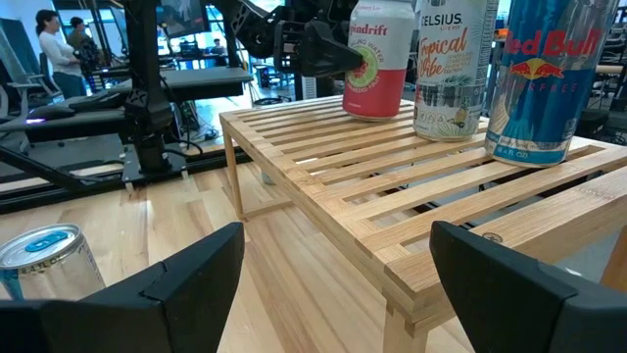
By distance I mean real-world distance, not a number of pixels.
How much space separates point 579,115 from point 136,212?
594mm

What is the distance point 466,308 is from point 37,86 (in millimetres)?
5283

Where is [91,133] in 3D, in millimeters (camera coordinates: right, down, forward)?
(-697, -145, 996)

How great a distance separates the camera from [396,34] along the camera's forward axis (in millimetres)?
311

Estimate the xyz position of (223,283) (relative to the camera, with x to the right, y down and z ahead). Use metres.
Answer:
(-0.024, 0.028, 0.086)

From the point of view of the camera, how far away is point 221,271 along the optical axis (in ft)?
0.278

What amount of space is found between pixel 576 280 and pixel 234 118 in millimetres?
396

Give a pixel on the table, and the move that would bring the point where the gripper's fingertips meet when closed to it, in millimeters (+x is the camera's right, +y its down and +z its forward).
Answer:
[402,191], offset (47, -11, 89)

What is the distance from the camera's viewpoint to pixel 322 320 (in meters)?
0.315

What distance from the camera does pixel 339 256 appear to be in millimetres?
406

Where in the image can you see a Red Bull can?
(544,79)

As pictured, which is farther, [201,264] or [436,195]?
[436,195]

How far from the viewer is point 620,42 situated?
230.9 centimetres

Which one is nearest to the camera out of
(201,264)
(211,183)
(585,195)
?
(201,264)

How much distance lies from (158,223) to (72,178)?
0.234 meters

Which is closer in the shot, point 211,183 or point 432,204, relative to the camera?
point 432,204

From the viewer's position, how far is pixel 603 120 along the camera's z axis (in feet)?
6.420

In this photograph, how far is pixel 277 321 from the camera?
316 millimetres

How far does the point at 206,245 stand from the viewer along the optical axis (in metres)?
0.083
